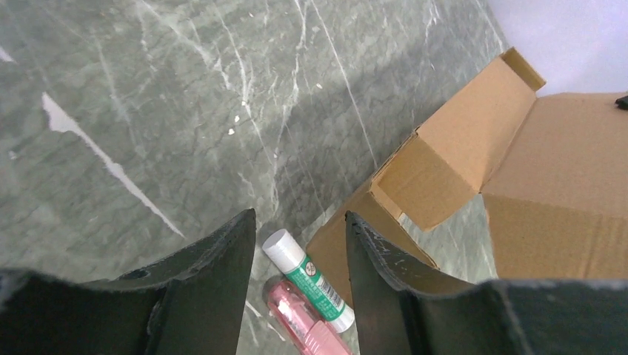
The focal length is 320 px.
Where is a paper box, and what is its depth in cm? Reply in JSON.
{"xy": [509, 146], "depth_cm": 21.3}
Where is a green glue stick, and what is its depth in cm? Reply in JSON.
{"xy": [282, 249], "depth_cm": 20.1}
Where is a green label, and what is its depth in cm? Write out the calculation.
Position in the image: (306, 277)
Edge pixels: (308, 299), (327, 281)
Span in the image = sqrt((327 - 308)^2 + (299 - 281)^2) = 26 px
Actual span: about 1.7 cm
Distance = focal length * actual span / span in the image = 320 * 1.7 / 26 = 20.9 cm
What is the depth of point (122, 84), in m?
0.182
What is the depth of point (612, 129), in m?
0.207
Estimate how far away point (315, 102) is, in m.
0.264
